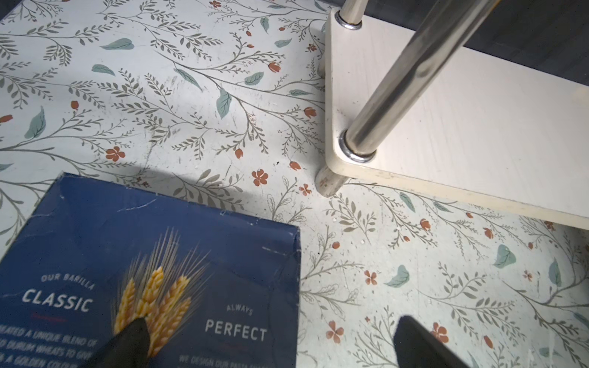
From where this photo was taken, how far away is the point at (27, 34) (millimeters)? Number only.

233

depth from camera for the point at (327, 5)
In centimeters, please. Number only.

41.6

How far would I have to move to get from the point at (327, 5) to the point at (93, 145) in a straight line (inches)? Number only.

15.4

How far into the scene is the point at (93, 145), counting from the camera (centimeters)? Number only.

20.4

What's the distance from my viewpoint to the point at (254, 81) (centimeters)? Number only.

29.3

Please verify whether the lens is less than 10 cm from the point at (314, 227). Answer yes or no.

no

